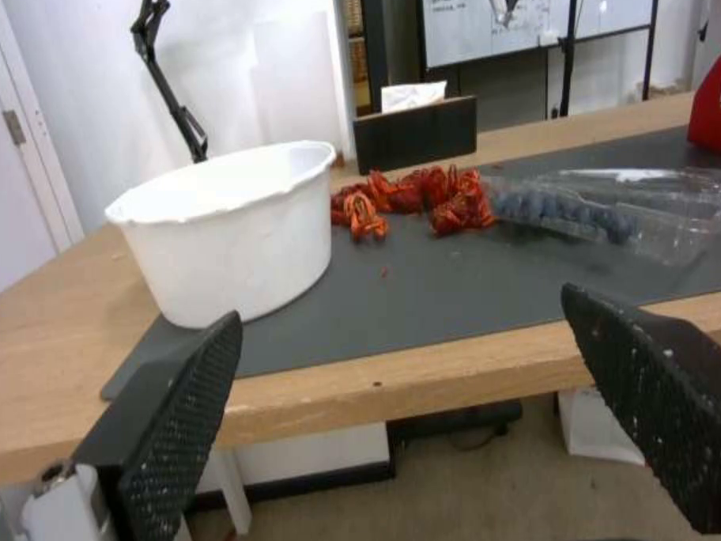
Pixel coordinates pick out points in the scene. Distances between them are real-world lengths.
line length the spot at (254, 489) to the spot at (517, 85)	254.4 centimeters
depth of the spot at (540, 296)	31.5 centimeters
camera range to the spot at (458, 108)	71.0 centimeters
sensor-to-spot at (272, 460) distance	118.2 centimeters
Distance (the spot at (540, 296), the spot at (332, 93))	62.0 centimeters
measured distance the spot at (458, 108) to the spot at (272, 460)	93.3 centimeters
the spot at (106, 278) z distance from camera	52.8 centimeters
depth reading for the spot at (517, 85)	268.4 centimeters
